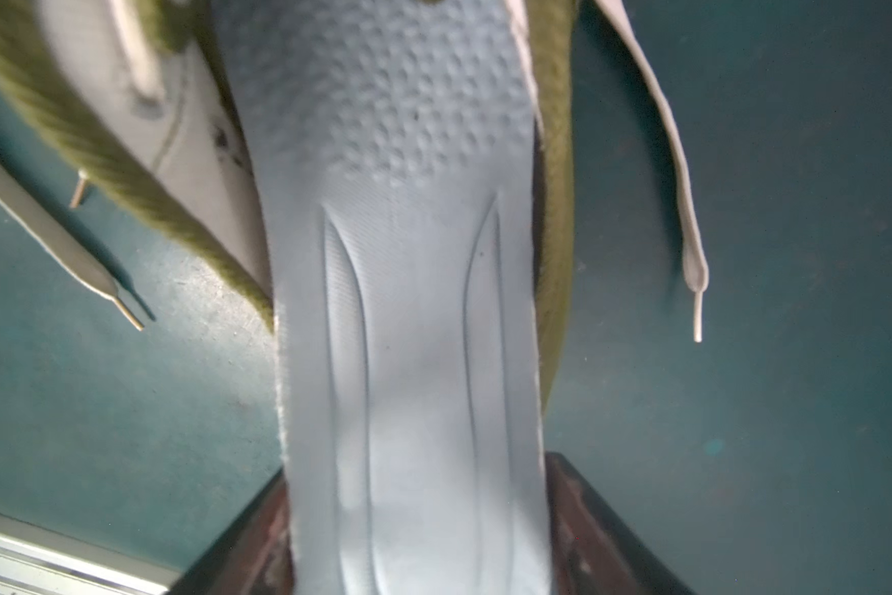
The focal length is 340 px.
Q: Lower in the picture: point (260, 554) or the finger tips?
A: In the picture, point (260, 554) appears lower than the finger tips.
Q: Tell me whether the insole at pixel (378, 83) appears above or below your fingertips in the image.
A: The insole at pixel (378, 83) appears above the fingertips in the image.
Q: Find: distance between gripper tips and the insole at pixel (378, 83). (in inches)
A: Close to 4 inches.
